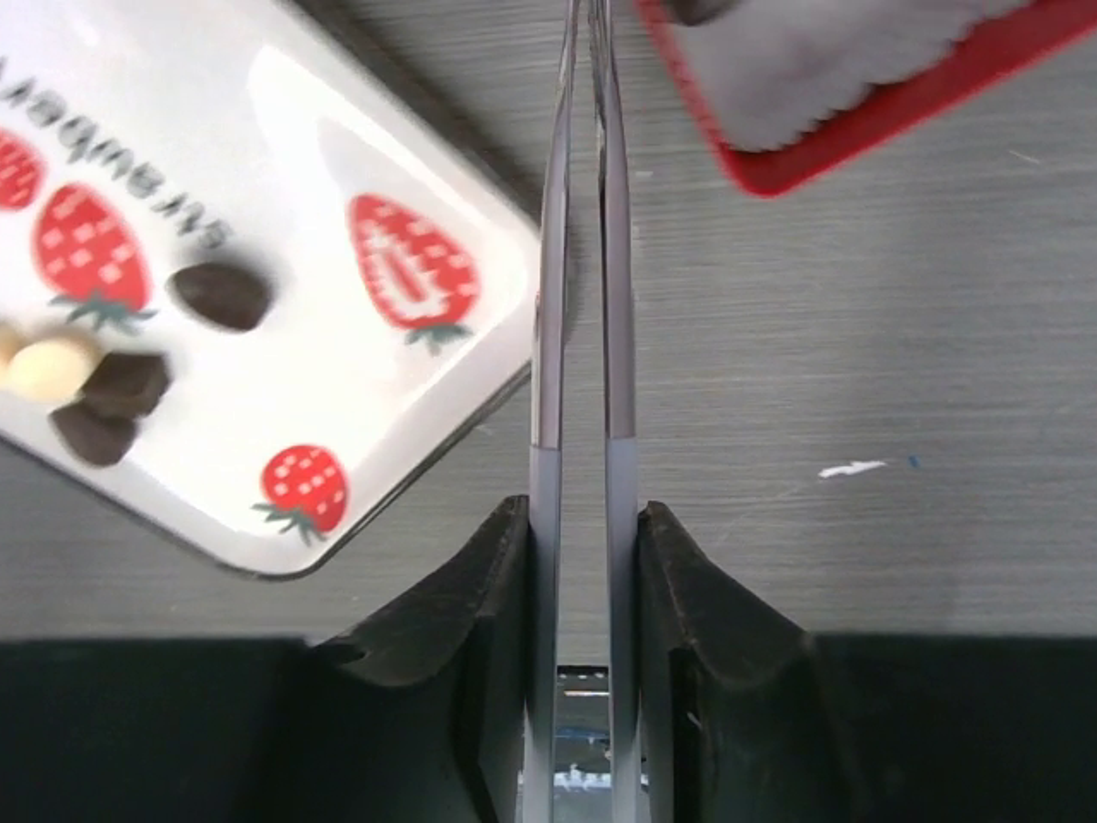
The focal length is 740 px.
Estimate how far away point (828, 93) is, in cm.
23.8
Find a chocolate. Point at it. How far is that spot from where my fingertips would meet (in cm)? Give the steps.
Where the fingertips would meet: pixel (581, 511), depth ≈ 14.9 cm
Chocolate: pixel (223, 292), depth ≈ 28.6 cm
Ahead = object depth - fingertip depth = 28.6 - 14.9 = 13.7 cm
Right of the fingertips ≈ -14.1 cm
Down from the fingertips ≈ -6.8 cm
Straight-line distance = √(ahead² + right² + down²) = √(13.7² + (-14.1)² + (-6.8)²) = 20.8 cm
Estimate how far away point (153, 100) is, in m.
0.26
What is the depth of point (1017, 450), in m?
0.33
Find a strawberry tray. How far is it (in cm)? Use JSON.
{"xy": [179, 150], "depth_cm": 27.1}
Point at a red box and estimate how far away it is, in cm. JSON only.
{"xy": [965, 67], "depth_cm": 20.4}
